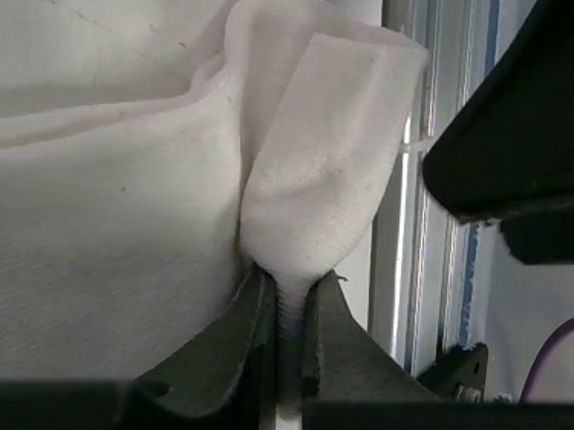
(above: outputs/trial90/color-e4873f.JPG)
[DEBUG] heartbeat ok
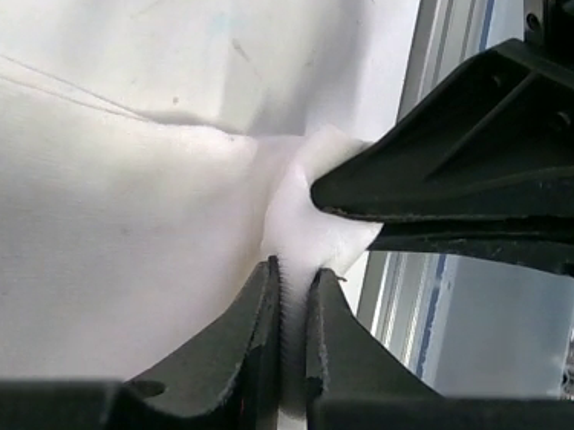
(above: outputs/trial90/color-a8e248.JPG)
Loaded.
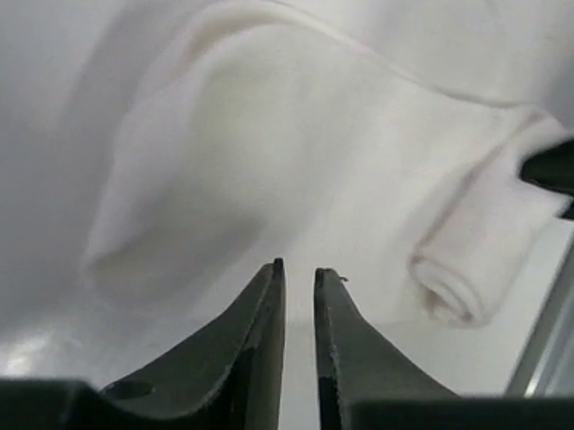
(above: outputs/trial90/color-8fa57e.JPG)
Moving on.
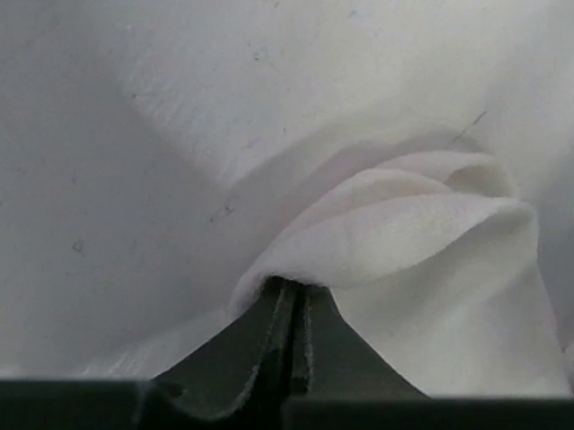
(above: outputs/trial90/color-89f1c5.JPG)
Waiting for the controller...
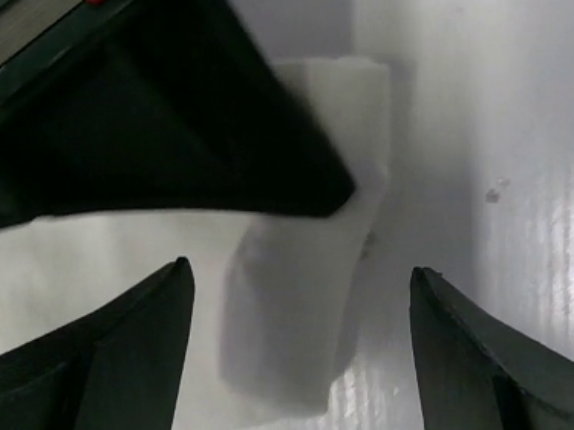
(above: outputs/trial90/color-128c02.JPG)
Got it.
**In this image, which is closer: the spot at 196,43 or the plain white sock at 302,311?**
spot at 196,43

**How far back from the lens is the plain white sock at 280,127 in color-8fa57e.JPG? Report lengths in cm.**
18.3

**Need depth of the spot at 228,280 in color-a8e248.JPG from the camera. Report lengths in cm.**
21.2

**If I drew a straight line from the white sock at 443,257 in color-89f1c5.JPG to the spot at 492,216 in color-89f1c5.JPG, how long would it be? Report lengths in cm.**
2.1

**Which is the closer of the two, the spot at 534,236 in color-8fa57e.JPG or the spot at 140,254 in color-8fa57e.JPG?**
spot at 140,254 in color-8fa57e.JPG

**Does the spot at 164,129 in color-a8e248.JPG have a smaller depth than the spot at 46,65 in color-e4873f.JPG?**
no

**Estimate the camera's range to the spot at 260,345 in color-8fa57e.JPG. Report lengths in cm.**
10.2

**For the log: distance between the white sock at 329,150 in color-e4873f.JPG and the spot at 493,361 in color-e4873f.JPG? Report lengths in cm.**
25.0

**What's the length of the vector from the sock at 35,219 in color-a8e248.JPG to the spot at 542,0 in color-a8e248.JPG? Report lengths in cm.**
15.6

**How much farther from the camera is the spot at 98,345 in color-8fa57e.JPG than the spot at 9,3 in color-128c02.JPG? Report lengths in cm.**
6.9

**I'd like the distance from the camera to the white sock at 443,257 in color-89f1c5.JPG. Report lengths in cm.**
18.1

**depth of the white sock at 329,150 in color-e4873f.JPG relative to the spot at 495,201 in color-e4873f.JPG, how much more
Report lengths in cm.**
2.9

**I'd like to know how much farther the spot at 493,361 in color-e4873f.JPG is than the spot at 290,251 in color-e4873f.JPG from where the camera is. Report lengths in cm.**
20.2

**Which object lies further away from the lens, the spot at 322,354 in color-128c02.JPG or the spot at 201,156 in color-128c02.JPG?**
spot at 322,354 in color-128c02.JPG

